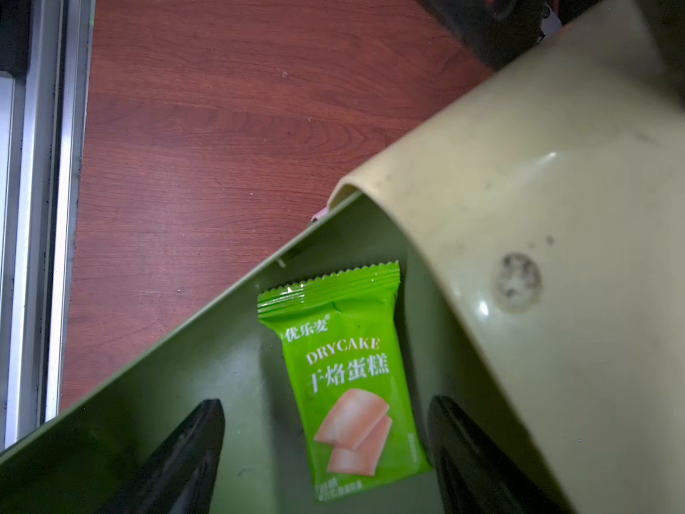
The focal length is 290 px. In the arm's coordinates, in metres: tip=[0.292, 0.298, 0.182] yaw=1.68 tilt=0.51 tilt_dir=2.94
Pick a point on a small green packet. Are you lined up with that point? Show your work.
Small green packet: pixel (329, 315)
Going straight down, the gripper lands at: (325, 399)
Gap right in the image ~ 0.001 m
Gap up in the image ~ 0.029 m
Image right, in the arm's axes = (cos(yaw), sin(yaw)) = (cos(1.68), sin(1.68)) = (-0.109, 0.994)
Image up, in the arm's axes = (-sin(yaw), cos(yaw)) = (-0.994, -0.109)
Move = gap right * image right + gap up * image up = 0.001 * (-0.109, 0.994) + 0.029 * (-0.994, -0.109) = (-0.029, -0.002) m
Goal = tip + move = (0.292, 0.298) + (-0.029, -0.002) = (0.263, 0.296) m
Distance to move = sqrt((-0.029)**2 + (-0.002)**2) = 0.029 m
Lined up (within 0.02 m)? 0.029 >= 0.02, so no
